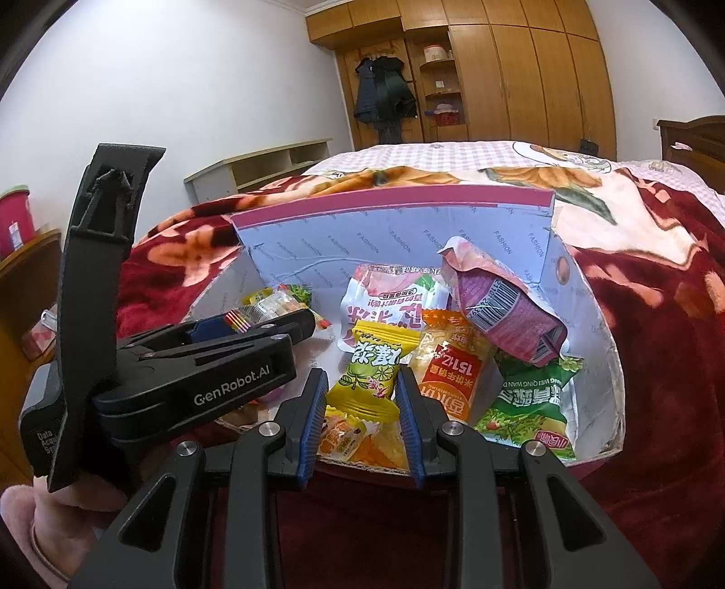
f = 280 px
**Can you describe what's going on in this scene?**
A hand-held gripper is reaching toward an open box of colourful snack packets, with a yellow packet between its fingertips. The box sits in front of a bed covered with a dark red patterned blanket. Behind the bed are tall wooden cupboards and some dark clothing hanging up.

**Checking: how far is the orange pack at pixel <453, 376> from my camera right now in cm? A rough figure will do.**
Around 13 cm

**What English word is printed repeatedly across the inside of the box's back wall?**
Fashion

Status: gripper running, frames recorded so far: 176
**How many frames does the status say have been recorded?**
176 frames

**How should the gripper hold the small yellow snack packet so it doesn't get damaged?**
Pinch it gently between the fingertips, using just enough force to keep it from slipping without crushing what's inside.

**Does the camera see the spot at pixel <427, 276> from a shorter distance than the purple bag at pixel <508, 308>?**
No

